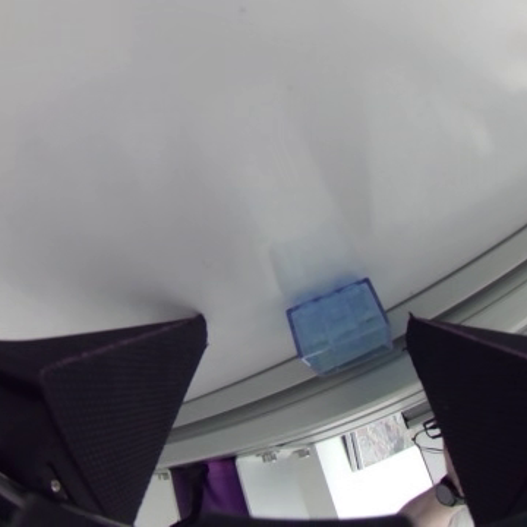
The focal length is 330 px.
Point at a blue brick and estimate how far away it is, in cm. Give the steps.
Location: (341, 325)
Edges: (297, 346), (383, 310)
Apparent span = √((383 − 297)² + (346 − 310)²) = 93 px
True span ≈ 3.2 cm
Distance = focal length × true span / apparent span = 330 × 3.2 / 93 = 11.4 cm
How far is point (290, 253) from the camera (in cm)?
9.9
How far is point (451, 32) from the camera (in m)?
0.06
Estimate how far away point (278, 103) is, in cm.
6.3
